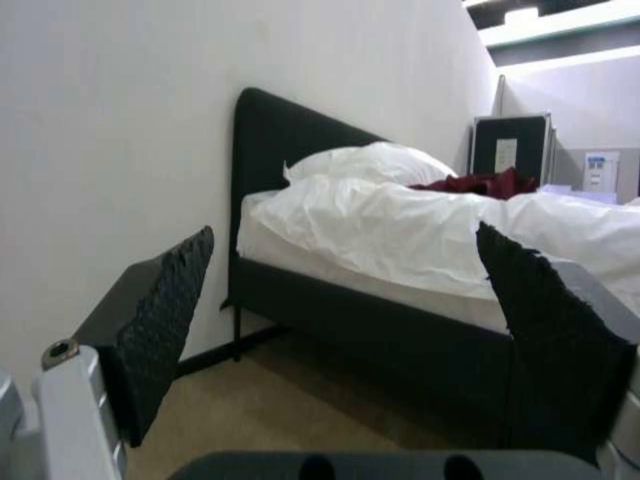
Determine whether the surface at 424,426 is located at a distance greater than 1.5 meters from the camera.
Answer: Nope.
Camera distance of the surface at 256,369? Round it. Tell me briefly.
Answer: About 1.3 meters.
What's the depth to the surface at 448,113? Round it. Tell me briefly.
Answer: The surface at 448,113 sits about 3.3 meters away.
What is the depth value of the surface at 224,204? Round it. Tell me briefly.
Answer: It's roughly 1.3 meters from the lens.
